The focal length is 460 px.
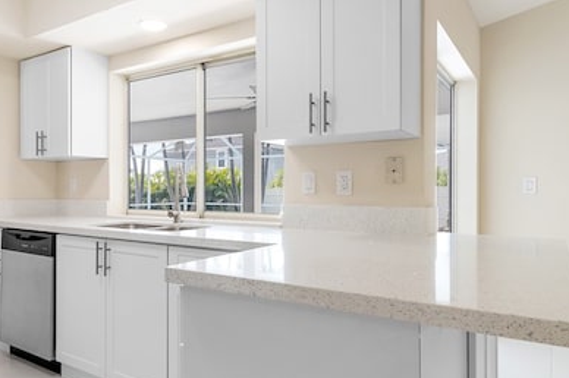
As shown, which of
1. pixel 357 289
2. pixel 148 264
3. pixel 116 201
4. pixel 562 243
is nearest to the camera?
pixel 357 289

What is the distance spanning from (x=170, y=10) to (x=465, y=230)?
115 inches

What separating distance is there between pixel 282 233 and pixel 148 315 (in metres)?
0.81

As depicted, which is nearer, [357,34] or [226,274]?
[226,274]

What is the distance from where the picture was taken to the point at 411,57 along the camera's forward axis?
6.70ft

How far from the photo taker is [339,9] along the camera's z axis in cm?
213

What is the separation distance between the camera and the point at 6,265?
297 cm

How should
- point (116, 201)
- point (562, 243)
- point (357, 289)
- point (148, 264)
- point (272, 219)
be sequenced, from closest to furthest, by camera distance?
point (357, 289) → point (562, 243) → point (148, 264) → point (272, 219) → point (116, 201)

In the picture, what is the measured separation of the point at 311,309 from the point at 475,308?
0.33 metres

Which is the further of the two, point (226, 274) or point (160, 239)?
point (160, 239)

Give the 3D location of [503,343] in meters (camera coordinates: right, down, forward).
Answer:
(1.65, 1.19, 3.79)

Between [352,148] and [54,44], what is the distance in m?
2.36

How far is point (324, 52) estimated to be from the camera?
216 cm

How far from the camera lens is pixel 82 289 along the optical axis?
260 cm

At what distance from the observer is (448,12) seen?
2830mm

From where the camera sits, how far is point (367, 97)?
208 cm

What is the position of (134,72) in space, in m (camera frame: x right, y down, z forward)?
(-1.23, -0.95, 3.65)

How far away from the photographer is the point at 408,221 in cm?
228

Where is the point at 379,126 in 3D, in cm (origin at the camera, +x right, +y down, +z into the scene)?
(39, -27, 206)

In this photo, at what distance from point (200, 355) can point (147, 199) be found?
2.70m

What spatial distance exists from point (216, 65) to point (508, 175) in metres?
2.58

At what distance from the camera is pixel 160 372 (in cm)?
225

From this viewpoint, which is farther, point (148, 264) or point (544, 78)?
point (544, 78)
